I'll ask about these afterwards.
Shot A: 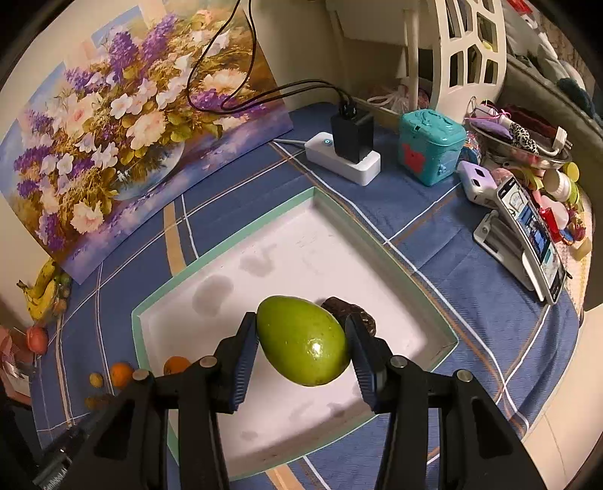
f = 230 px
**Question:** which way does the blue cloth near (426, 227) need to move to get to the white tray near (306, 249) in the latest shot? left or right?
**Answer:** left

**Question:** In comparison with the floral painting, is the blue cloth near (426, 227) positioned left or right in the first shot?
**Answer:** right

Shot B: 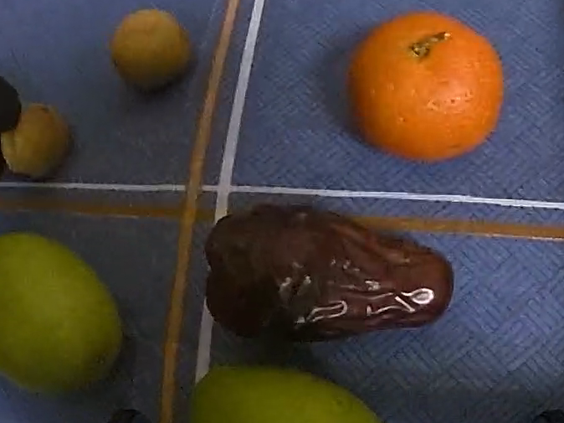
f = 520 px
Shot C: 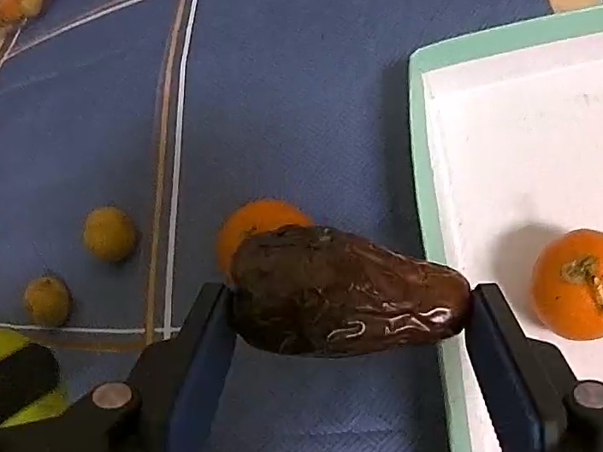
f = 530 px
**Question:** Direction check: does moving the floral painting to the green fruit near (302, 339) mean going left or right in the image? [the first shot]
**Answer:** right

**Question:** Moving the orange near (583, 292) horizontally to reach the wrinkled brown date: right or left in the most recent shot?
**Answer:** left

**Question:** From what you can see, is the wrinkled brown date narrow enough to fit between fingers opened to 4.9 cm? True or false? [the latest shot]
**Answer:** true

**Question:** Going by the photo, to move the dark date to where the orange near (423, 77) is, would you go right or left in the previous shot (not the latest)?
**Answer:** right

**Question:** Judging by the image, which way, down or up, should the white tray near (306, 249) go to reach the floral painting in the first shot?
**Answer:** up

